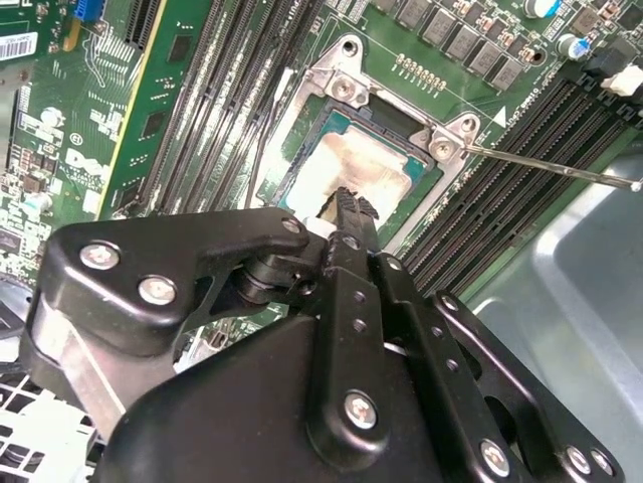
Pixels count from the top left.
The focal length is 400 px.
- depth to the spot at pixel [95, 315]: 0.064m
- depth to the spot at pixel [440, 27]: 0.134m
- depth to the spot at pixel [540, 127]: 0.158m
